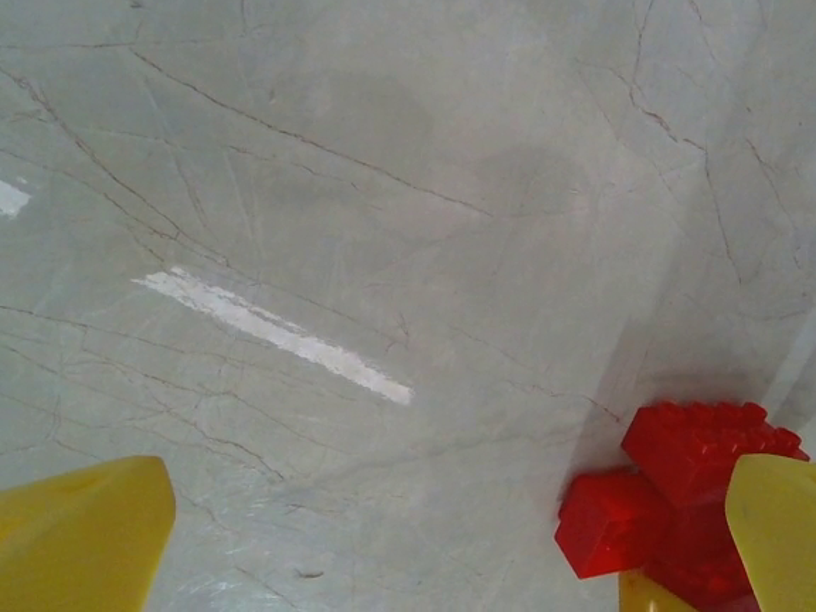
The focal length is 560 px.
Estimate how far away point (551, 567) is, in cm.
24.1
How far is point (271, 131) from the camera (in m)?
0.12
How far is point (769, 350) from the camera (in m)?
0.23
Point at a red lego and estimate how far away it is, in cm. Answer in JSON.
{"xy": [615, 516], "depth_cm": 19.8}
